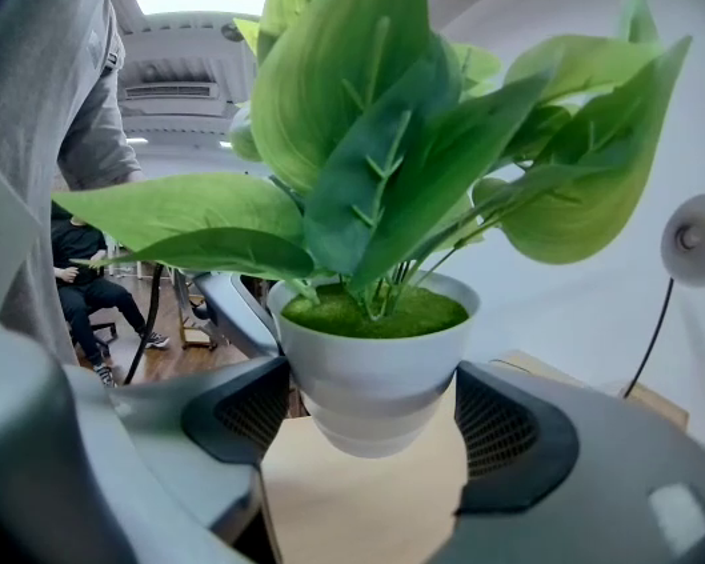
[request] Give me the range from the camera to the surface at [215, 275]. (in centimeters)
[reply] 13.5 cm
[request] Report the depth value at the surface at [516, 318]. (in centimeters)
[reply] 60.9 cm
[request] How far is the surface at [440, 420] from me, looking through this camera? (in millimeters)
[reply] 328 mm
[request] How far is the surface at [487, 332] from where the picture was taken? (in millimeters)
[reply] 731 mm
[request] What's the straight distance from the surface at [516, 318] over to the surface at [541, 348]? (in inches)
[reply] 5.7 in
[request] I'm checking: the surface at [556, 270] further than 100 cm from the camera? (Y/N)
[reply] N
